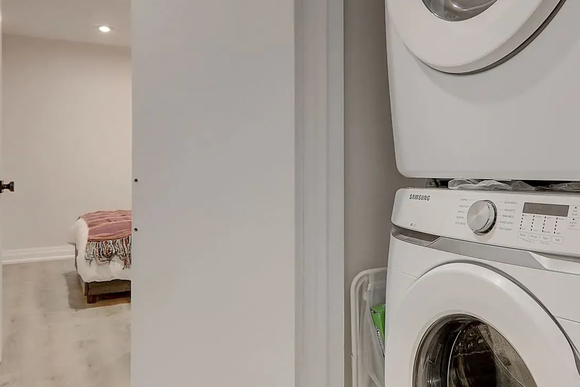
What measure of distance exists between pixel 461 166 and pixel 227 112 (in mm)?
589

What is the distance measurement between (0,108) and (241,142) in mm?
2173

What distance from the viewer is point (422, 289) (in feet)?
3.04

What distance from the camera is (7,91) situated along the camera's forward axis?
543 cm

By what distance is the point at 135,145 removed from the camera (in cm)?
122

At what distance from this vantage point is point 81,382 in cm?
257

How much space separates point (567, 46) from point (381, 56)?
701mm

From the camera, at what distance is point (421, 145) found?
1032 mm

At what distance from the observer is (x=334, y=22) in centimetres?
125

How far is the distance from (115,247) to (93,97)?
8.54 feet

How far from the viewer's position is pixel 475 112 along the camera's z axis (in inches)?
34.0

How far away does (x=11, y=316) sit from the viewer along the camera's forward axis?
145 inches

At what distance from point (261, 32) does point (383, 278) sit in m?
0.72

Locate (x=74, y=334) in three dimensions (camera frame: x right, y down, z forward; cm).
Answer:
(-126, 83, 327)

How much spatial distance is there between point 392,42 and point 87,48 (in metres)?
5.34

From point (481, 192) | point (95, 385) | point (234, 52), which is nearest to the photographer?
point (481, 192)

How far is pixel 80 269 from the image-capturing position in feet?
12.8

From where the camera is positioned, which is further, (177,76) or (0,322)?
(0,322)

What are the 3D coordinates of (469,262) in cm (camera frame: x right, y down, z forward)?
(33, 13, 84)

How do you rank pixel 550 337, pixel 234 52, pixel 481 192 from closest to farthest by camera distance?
1. pixel 550 337
2. pixel 481 192
3. pixel 234 52

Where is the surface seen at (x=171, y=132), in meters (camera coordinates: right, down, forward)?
(-0.28, -0.15, 1.22)

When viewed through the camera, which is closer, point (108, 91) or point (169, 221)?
point (169, 221)

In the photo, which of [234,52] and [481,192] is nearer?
[481,192]
